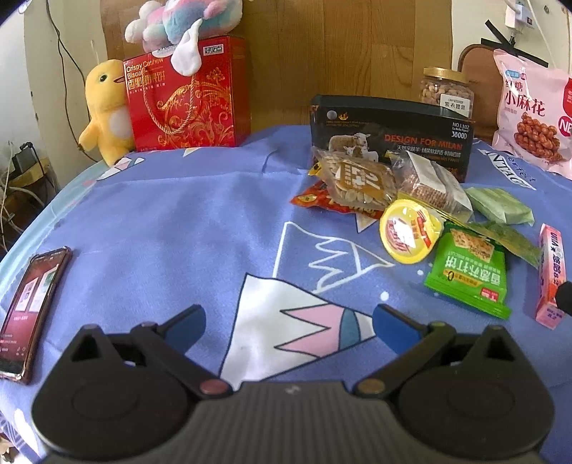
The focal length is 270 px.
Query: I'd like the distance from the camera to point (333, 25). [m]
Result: 0.367 m, roughly.
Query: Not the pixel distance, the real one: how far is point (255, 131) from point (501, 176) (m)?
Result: It's about 0.469 m.
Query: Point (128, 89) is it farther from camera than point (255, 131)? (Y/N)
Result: N
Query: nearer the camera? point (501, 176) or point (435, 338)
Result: point (435, 338)
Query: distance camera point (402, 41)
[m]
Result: Around 0.370 m.
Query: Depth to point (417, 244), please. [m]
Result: 0.178 m.
